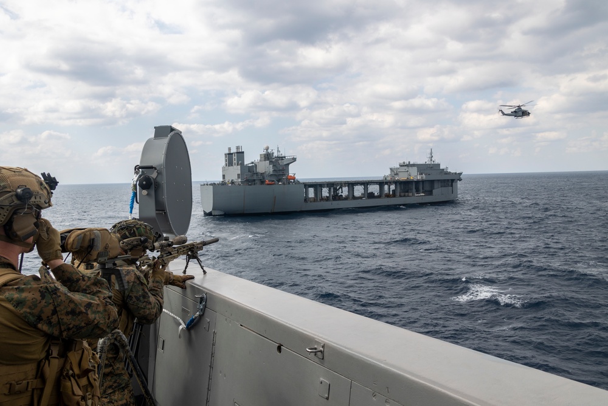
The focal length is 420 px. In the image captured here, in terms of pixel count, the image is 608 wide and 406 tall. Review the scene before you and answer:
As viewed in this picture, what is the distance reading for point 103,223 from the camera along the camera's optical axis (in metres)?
36.9

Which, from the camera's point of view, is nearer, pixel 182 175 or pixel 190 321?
pixel 190 321

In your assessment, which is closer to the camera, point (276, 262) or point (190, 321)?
point (190, 321)

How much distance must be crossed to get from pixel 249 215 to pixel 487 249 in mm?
28631

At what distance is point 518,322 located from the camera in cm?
1209

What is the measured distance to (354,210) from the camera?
180 feet

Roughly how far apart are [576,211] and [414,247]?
28392mm

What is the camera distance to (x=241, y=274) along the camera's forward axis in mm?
20750

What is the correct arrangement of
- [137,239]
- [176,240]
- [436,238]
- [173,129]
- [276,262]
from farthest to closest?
[436,238] → [276,262] → [173,129] → [176,240] → [137,239]

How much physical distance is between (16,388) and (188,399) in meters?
1.98

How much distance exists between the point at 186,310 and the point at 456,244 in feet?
85.0

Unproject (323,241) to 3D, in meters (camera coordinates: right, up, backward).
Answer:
(1.42, -2.79, -30.45)

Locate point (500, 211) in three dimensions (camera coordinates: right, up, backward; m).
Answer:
(22.51, -0.98, -48.69)

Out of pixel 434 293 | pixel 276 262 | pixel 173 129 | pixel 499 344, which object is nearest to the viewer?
pixel 173 129

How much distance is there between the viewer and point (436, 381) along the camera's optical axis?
1823 millimetres

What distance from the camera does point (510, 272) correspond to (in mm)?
18750

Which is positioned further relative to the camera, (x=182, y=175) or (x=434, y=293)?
(x=434, y=293)

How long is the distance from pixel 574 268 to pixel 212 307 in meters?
20.4

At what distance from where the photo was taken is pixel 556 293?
1509cm

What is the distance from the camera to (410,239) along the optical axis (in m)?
29.9

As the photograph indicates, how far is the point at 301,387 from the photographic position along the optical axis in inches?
98.7

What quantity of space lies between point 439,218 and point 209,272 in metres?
42.5

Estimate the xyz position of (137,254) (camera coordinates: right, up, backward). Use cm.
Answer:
(-133, -41, -338)
